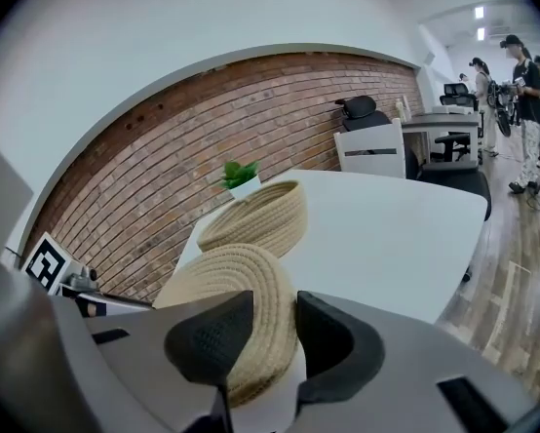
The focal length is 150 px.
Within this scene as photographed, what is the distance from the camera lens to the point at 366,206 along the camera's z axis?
25.3cm

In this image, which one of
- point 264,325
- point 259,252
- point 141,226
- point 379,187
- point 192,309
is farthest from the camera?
point 141,226

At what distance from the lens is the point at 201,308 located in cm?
7.1

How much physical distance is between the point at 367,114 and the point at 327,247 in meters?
1.084

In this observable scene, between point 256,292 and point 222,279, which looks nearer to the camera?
point 256,292

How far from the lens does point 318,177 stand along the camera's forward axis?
1.694ft

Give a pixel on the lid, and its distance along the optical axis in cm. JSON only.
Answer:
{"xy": [229, 278], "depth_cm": 13.7}

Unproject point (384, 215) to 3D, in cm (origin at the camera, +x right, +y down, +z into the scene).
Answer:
(19.2, -0.3, 21.0)

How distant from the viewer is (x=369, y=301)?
0.120m

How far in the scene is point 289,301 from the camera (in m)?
0.105

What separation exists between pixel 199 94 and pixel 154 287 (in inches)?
46.93

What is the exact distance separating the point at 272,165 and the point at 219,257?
0.775 meters

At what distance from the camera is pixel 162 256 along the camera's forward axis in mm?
761

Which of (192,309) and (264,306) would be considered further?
(264,306)

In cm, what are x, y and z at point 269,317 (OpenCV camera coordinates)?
(-0.1, 7.8, 10.0)

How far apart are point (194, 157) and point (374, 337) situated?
86.6 cm

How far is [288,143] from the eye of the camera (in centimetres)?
83.7

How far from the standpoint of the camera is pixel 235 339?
79 mm
